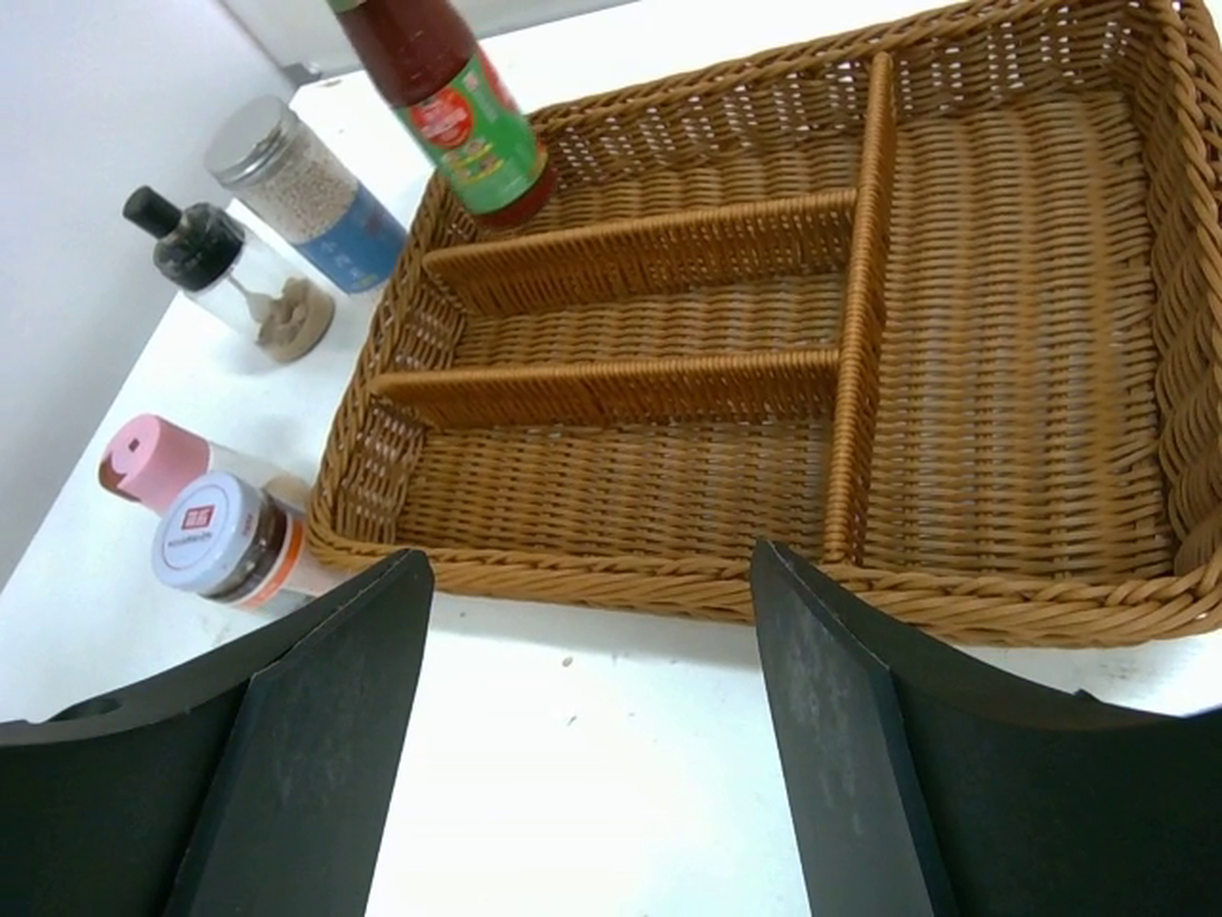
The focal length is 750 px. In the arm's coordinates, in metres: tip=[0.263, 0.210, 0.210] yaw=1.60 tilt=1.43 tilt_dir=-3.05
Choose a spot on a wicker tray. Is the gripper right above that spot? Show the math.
Wicker tray: at (652, 381)
Going straight down, the gripper lands at: (810, 736)
Offset right in the picture: about -0.038 m
Offset up in the picture: about 0.150 m
Picture right, in the arm's axes = (cos(yaw), sin(yaw)) = (cos(1.60), sin(1.60)) = (-0.029, 1.000)
Picture up, in the arm's axes = (-sin(yaw), cos(yaw)) = (-1.000, -0.029)
Move = offset right * picture right + offset up * picture up = -0.038 * (-0.029, 1.000) + 0.150 * (-1.000, -0.029) = (-0.149, -0.042) m
Goal = tip + move = (0.263, 0.210) + (-0.149, -0.042) = (0.114, 0.168) m
Distance to move = sqrt((-0.149)^2 + (-0.042)^2) = 0.155 m
Lined up (within 0.02 m)? 0.155 >= 0.02, so no
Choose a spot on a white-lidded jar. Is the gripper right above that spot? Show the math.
White-lidded jar: at (226, 543)
Going straight down, the gripper lands at: (810, 736)
Offset right in the picture: about -0.242 m
Offset up in the picture: about 0.095 m
Picture right, in the arm's axes = (cos(yaw), sin(yaw)) = (cos(1.60), sin(1.60)) = (-0.029, 1.000)
Picture up, in the arm's axes = (-sin(yaw), cos(yaw)) = (-1.000, -0.029)
Move = offset right * picture right + offset up * picture up = -0.242 * (-0.029, 1.000) + 0.095 * (-1.000, -0.029) = (-0.088, -0.245) m
Goal = tip + move = (0.263, 0.210) + (-0.088, -0.245) = (0.175, -0.035) m
Distance to move = sqrt((-0.088)^2 + (-0.245)^2) = 0.260 m
Lined up (within 0.02 m)? 0.260 >= 0.02, so no
